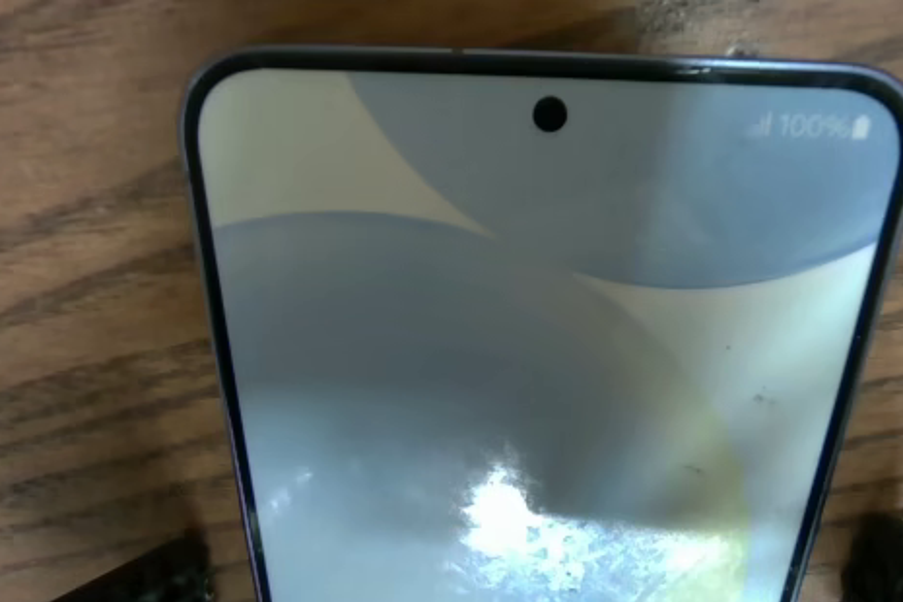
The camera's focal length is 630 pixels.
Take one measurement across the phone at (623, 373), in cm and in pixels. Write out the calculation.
True size ≈ 7.6 cm
Edges: (220, 373), (857, 373)
Size in pixels = 857 - 220 = 637 px
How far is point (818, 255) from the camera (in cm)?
6.8
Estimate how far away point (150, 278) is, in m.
0.078
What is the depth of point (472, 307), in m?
0.071
